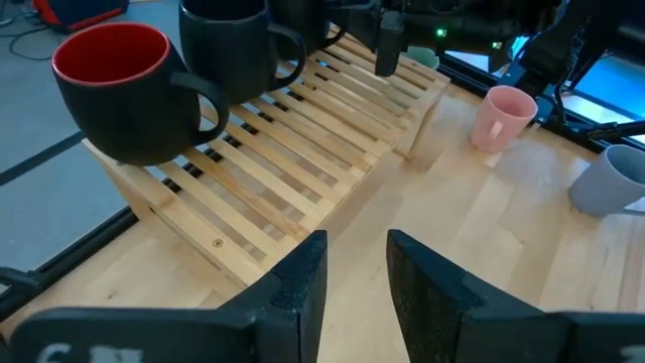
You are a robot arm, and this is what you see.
For alignment with the black mug at pixel 128,87, how much vertical motion in the tool frame does the gripper need in centimeters?

up 4.2

How far ahead of the fingertips, in the direction they point, is the black mug at pixel 128,87 in centimeters? Just the number.

15.5

Should the hand be moved left or right to match up with the black mug at pixel 128,87?

left

